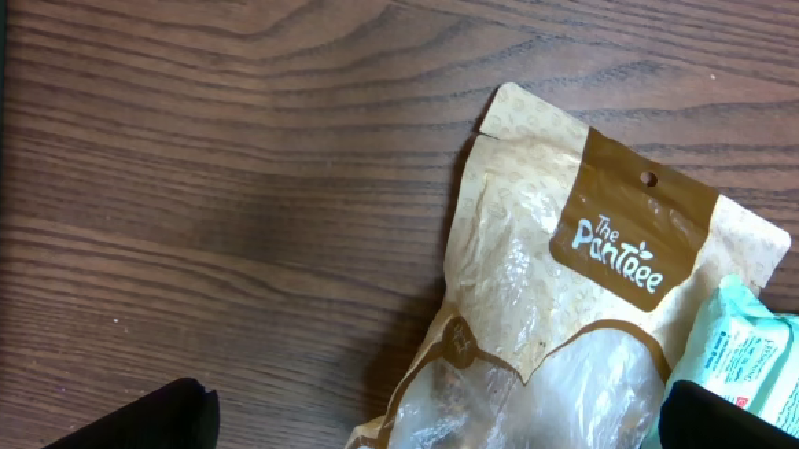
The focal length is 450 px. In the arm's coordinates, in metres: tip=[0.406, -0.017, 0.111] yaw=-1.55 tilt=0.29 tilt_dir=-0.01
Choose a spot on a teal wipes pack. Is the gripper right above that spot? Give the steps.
Teal wipes pack: at (776, 361)
Spot straight below the gripper: (419, 279)
Offset right in the picture ≈ 0.147 m
Offset up in the picture ≈ -0.026 m
Picture right, in the arm's axes = (cos(yaw), sin(yaw)) = (cos(-1.55), sin(-1.55)) = (0.021, -1.000)
Picture up, in the arm's axes = (-sin(yaw), cos(yaw)) = (1.000, 0.021)
Move = offset right × picture right + offset up × picture up = 0.147 × (0.021, -1.000) + (-0.026) × (1.000, 0.021) = (-0.023, -0.148) m
Target = tip + move = (0.406, -0.017) + (-0.023, -0.148) = (0.383, -0.165) m
Length of the move = √((-0.023)² + (-0.148)²) = 0.150 m
Lined up (within 0.02 m)? 0.150 ≥ 0.02, so no
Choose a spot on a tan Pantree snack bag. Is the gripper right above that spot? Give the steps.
Tan Pantree snack bag: at (596, 242)
Spot straight below the gripper: (419, 279)
Offset right in the picture ≈ 0.072 m
Offset up in the picture ≈ 0.021 m
Picture right, in the arm's axes = (cos(yaw), sin(yaw)) = (cos(-1.55), sin(-1.55)) = (0.021, -1.000)
Picture up, in the arm's axes = (-sin(yaw), cos(yaw)) = (1.000, 0.021)
Move = offset right × picture right + offset up × picture up = 0.072 × (0.021, -1.000) + 0.021 × (1.000, 0.021) = (0.023, -0.072) m
Target = tip + move = (0.406, -0.017) + (0.023, -0.072) = (0.429, -0.089) m
Length of the move = √(0.023² + (-0.072)²) = 0.076 m
Lined up (within 0.02 m)? 0.076 ≥ 0.02, so no
